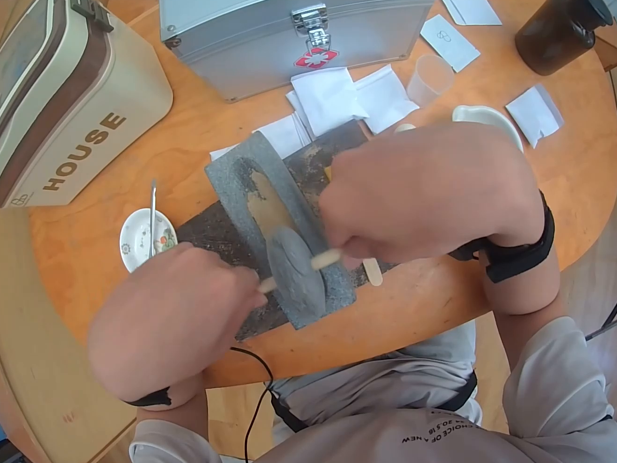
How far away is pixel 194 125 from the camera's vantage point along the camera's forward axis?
1.065ft

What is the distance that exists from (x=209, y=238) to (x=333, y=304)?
0.149 m

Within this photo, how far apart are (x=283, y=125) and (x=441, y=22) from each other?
27.1 centimetres

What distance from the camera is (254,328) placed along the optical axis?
0.297 m

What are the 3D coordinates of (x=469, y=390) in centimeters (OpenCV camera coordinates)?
(27.8, 26.4, 37.3)

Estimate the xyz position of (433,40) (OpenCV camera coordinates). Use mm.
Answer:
(170, -244, 286)

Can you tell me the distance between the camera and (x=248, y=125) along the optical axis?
12.65 inches

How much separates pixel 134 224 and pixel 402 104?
36.0 cm

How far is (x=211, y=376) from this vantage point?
0.343m

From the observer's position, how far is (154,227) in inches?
12.84

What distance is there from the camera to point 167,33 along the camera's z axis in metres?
0.163

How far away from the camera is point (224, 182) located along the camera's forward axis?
0.775ft

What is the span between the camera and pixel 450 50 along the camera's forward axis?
28.4 centimetres

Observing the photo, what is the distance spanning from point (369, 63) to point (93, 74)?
0.299 metres

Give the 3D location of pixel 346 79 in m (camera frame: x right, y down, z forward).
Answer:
(0.046, -0.172, 0.294)

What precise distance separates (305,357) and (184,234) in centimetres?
20.8

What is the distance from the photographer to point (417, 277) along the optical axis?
1.027 ft
